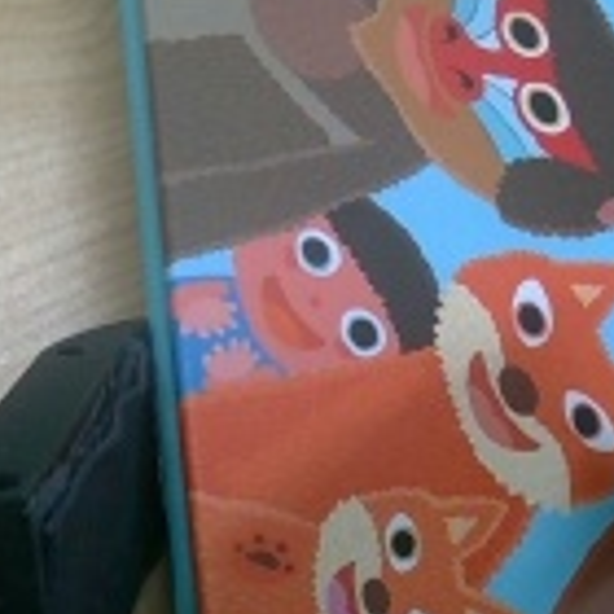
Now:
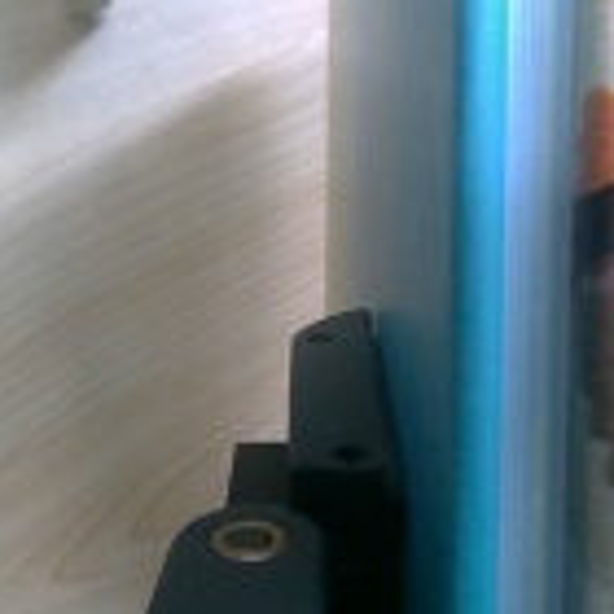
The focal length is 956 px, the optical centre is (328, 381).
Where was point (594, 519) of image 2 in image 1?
moved
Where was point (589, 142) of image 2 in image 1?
moved
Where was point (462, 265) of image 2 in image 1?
moved
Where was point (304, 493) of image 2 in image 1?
on the gripper
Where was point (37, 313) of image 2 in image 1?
out of view
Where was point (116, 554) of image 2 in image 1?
out of view
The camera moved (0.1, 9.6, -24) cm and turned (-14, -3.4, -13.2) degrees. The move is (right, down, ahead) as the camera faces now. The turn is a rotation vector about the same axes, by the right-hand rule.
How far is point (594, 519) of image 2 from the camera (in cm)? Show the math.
In image 1: it moved, so can't triangulate
Depth ≈ 6.5 cm
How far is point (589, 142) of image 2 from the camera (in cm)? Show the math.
In image 1: it moved, so can't triangulate
Depth ≈ 6.4 cm
